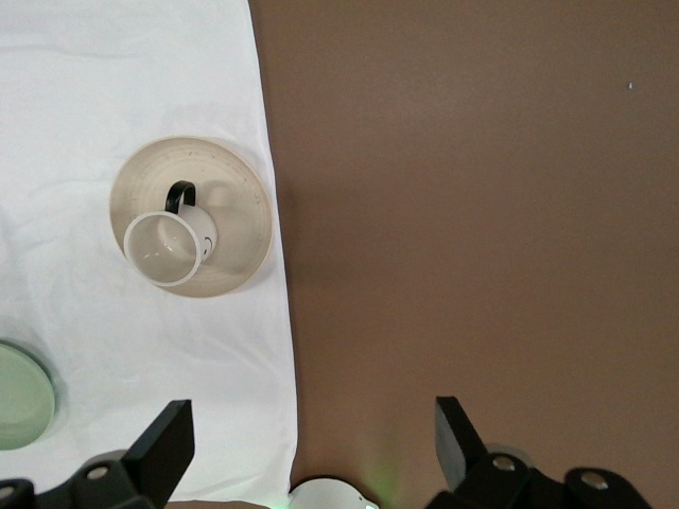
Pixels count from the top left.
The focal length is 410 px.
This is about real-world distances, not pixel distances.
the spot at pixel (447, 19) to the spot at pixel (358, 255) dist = 323 mm.
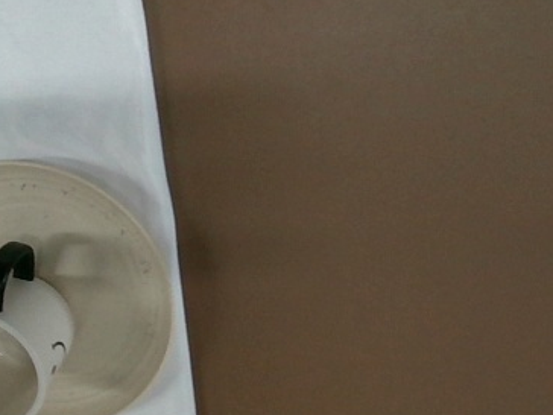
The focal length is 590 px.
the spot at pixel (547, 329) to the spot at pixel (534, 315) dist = 17 mm.
